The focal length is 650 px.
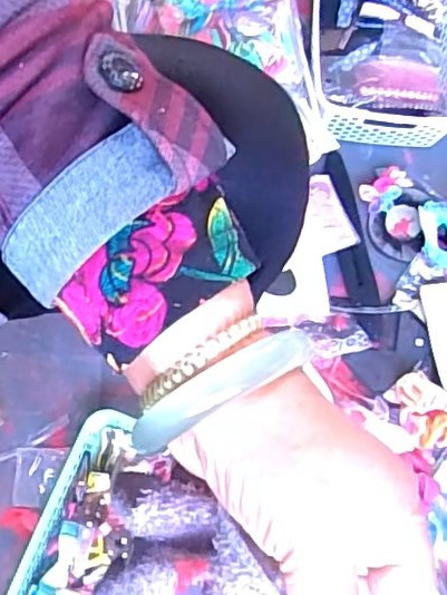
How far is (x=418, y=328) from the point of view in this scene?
2.501 ft

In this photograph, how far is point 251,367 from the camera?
0.723 feet

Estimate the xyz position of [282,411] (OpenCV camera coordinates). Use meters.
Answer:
(0.019, 0.036, 0.214)

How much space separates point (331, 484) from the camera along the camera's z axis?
213 millimetres

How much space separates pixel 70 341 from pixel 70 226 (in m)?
0.531

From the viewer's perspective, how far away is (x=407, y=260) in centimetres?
79.5

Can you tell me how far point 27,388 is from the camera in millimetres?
721

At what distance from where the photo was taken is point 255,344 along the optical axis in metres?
0.224

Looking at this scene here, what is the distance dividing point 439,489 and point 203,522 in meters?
0.518

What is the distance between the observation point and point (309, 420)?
0.707 ft

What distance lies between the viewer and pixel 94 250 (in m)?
0.226

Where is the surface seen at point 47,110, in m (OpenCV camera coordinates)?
(-0.065, -0.069, 0.229)

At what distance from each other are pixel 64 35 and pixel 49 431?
0.550 metres

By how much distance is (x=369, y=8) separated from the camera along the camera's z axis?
0.807 m

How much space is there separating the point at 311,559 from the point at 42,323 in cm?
57.4

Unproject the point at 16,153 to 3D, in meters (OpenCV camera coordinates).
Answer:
(-0.075, -0.052, 0.226)

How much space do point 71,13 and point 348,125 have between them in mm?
571
